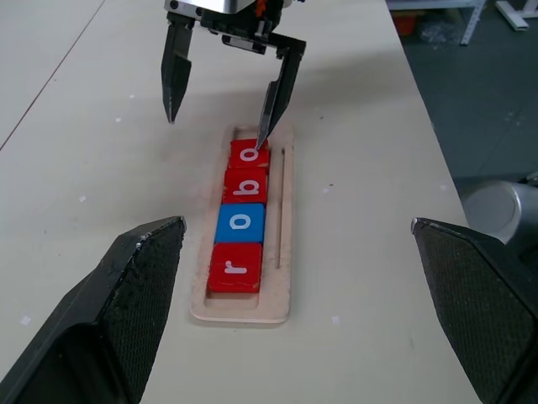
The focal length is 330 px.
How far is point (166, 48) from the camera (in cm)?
23.1
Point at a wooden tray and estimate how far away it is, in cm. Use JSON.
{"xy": [267, 306], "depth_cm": 18.9}
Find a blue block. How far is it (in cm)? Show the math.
Pixel: (241, 220)
Opposite edges: (218, 223), (264, 223)
Size in the image = 264 - 218 = 46 px
Real size: about 3.0 cm
Depth = focal length * real size / size in the image = 330 * 3.0 / 46 = 21.5 cm
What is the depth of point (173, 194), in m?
0.24
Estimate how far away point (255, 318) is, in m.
0.19
